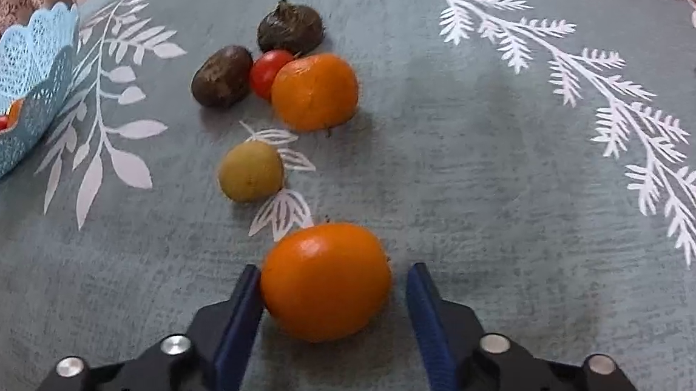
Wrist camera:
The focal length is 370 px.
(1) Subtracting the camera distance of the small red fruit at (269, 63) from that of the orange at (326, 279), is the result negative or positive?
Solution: negative
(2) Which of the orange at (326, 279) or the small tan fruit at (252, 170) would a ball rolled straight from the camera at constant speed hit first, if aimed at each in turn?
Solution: the orange
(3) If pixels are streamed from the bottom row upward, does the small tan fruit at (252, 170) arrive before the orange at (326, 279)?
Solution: no
